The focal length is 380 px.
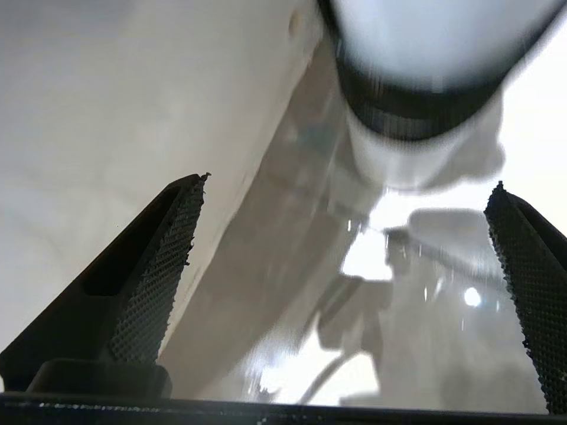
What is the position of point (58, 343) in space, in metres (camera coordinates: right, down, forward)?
(-0.039, 0.023, 0.068)

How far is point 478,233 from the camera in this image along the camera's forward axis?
0.848 feet

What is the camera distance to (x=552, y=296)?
81 mm

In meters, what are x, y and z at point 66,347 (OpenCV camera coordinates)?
(-0.037, 0.023, 0.068)

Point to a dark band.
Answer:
[411, 105]

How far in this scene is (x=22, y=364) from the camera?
0.066m

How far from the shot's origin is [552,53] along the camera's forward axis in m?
0.258

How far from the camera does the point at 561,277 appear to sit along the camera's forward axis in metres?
0.079

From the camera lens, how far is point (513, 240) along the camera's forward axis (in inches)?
3.90

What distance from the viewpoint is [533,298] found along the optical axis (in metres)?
0.088

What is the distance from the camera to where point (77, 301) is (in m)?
0.076
